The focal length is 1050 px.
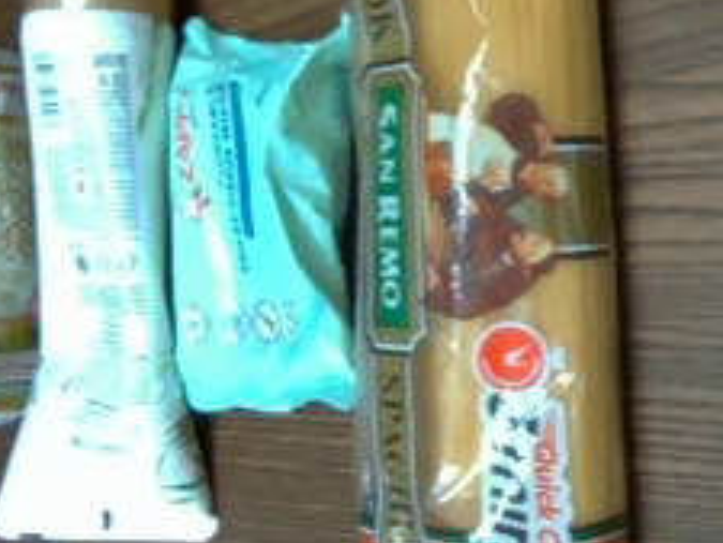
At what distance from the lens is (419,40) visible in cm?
28.2

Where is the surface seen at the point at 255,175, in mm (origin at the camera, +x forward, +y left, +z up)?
(342, 31, 31)

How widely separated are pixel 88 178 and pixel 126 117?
24mm

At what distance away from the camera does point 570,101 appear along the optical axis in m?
0.272

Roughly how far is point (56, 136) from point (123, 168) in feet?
0.086

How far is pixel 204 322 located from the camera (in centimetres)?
36.7

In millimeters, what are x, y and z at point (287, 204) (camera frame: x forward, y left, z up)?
(332, 21, 21)

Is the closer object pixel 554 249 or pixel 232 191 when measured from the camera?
pixel 554 249

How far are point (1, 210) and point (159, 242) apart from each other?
0.234 ft

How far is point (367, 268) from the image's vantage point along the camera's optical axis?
0.991 ft

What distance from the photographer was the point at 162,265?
0.374m

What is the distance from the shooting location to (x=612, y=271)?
0.925 ft

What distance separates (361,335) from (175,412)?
10.1 centimetres

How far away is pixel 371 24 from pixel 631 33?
2.90 inches

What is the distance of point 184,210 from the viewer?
14.36 inches

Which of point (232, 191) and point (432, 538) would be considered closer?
point (432, 538)

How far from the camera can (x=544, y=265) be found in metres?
0.273

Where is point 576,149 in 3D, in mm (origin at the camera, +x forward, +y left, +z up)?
(272, -58, 33)

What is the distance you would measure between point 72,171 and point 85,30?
0.047 m

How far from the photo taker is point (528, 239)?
0.273m
